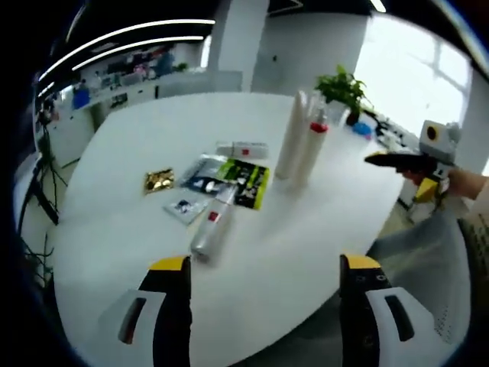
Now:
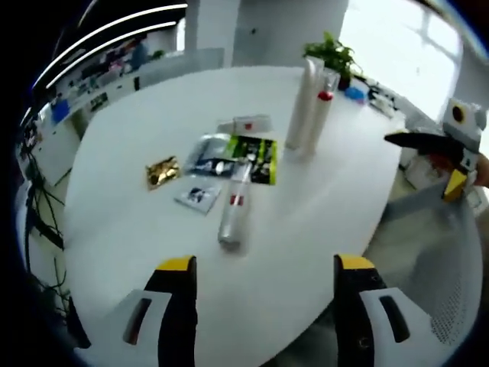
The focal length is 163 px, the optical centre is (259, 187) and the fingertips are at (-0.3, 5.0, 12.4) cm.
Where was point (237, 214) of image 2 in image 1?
[214, 230]
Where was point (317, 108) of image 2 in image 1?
[309, 140]
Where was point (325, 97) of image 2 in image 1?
[319, 129]
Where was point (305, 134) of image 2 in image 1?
[295, 166]
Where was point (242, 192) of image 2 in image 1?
[224, 211]
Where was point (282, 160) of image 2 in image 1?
[270, 188]
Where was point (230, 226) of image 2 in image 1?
[205, 239]
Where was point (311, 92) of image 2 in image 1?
[302, 123]
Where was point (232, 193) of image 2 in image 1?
[212, 210]
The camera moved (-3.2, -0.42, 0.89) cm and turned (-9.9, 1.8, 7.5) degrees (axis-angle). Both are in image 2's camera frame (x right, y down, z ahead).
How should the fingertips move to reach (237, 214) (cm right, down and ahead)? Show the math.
In image 1: (214, 230)
Lens distortion: too large to triangulate
Estimated depth ≈ 18.3 cm
Right of the camera = (x − centre x) × depth / focal length = (237 − 259) × 18.3 / 163 = -2.5 cm
Down from the camera = (y − centre y) × depth / focal length = (214 − 187) × 18.3 / 163 = 3.0 cm
From the fingertips = (right, down, depth) − fingertips = (-2.5, 3.0, 18.3) − (-0.3, 5.0, 12.4) = (-2.2, -2.0, 5.9) cm
Between the fingers? no
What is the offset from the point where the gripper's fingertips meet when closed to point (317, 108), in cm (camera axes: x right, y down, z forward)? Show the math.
In image 1: (309, 140)
Lens distortion: too large to triangulate
Estimated depth ≈ 24.0 cm
Right of the camera ≈ 9.8 cm
Down from the camera ≈ -13.4 cm
From the fingertips = (right, down, depth) − fingertips = (9.8, -13.4, 24.0) − (-0.3, 5.0, 12.4) = (10.1, -18.4, 11.6) cm
Between the fingers? no
